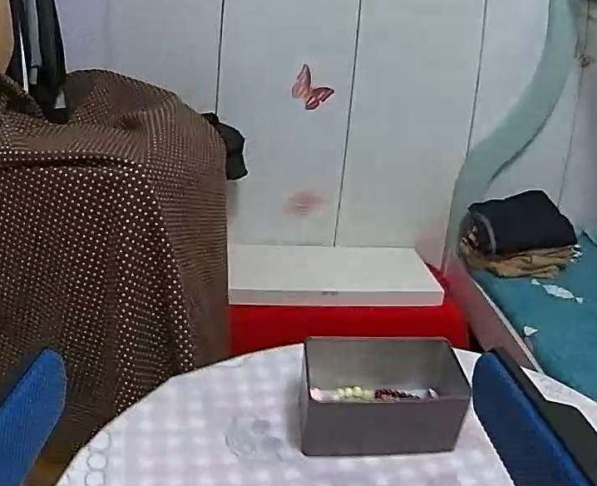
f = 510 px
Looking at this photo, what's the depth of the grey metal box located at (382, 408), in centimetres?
The grey metal box located at (382, 408) sits about 40.5 centimetres away.
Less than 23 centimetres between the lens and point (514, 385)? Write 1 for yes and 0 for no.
1
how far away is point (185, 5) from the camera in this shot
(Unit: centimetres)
Looks like 132.9 centimetres.
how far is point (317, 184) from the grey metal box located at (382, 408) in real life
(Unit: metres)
I get 1.214 metres.
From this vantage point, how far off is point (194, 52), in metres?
That's 1.387 metres.
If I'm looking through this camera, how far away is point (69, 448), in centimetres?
94.5 centimetres or so.
